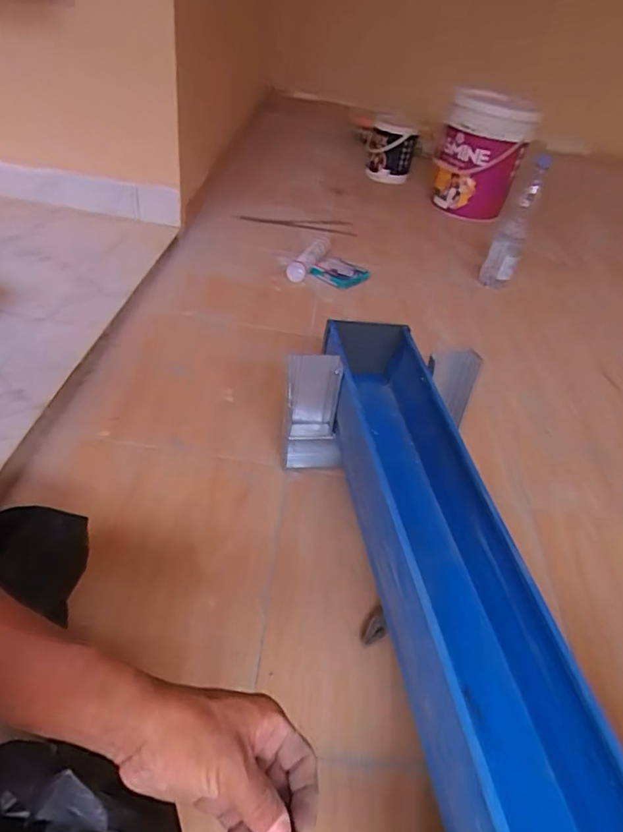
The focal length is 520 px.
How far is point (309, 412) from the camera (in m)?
0.77
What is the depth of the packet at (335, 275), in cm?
136.6
